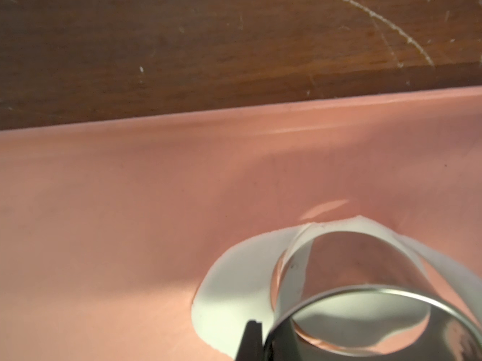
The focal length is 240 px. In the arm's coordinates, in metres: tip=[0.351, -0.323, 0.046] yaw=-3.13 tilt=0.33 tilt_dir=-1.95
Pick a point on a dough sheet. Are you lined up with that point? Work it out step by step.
Dough sheet: pixel (238, 289)
Spot straight below the gripper: (249, 290)
Gap right in the picture ≈ -0.005 m
Gap up in the picture ≈ 0.000 m
Picture right, in the arm's axes = (cos(yaw), sin(yaw)) = (cos(-3.13), sin(-3.13)) = (-1.000, -0.012)
Picture up, in the arm's axes = (-sin(yaw), cos(yaw)) = (0.012, -1.000)
Move = gap right × picture right + gap up × picture up = -0.005 × (-1.000, -0.012) + 0.000 × (0.012, -1.000) = (0.005, 0.000) m
New position = tip + move = (0.351, -0.323) + (0.005, 0.000) = (0.356, -0.323) m
Distance to move = √(0.005² + 0.000²) = 0.005 m
Lined up (within 0.02 m)? 0.005 < 0.02, so yes
